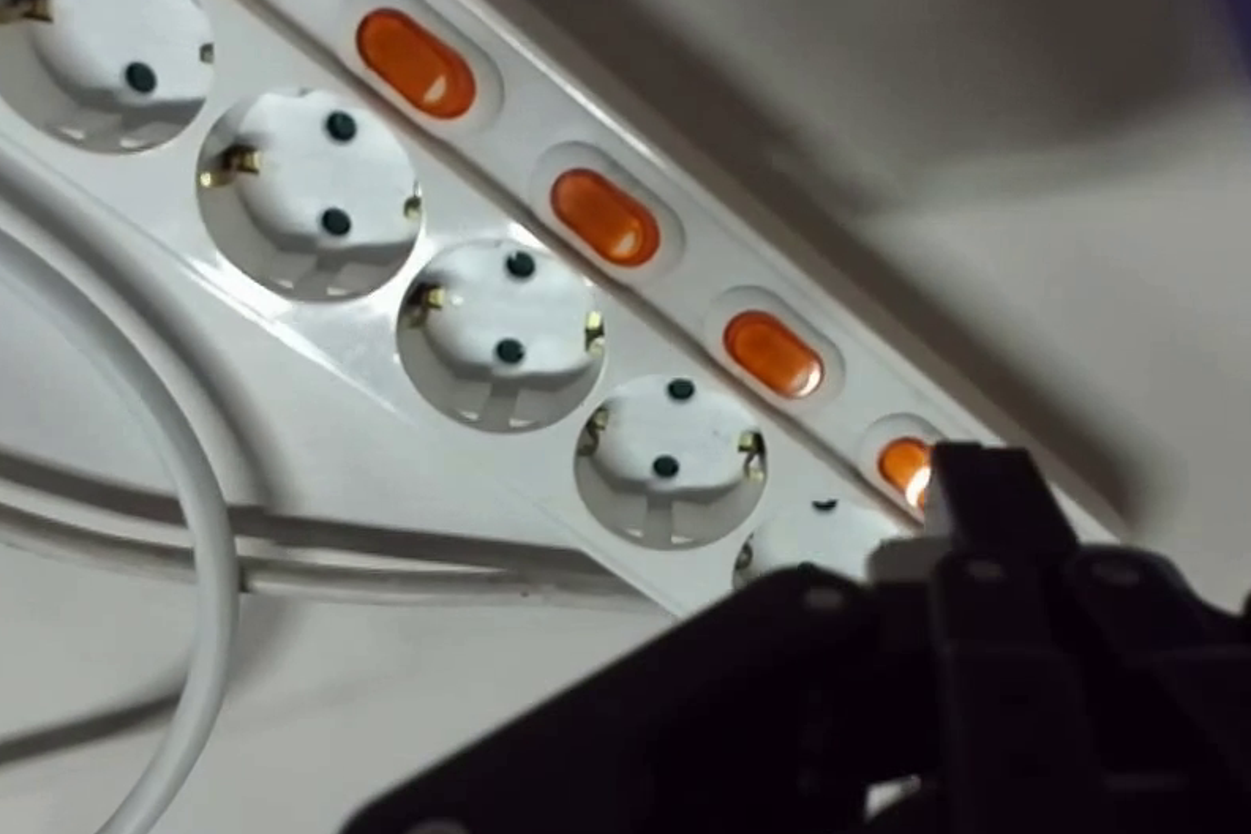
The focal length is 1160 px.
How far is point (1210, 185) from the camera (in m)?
0.26
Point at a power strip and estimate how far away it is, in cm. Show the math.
Pixel: (523, 281)
Opposite edges: (248, 318), (491, 1)
Apparent size = √((491 − 248)² + (318 − 1)²) = 399 px
Real size ≈ 7.5 cm
Distance from the camera = focal length × real size / apparent size = 1160 × 7.5 / 399 = 21.8 cm
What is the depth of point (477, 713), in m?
0.30
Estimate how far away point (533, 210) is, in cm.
21.5
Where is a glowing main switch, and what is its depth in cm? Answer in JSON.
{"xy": [403, 52], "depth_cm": 20.1}
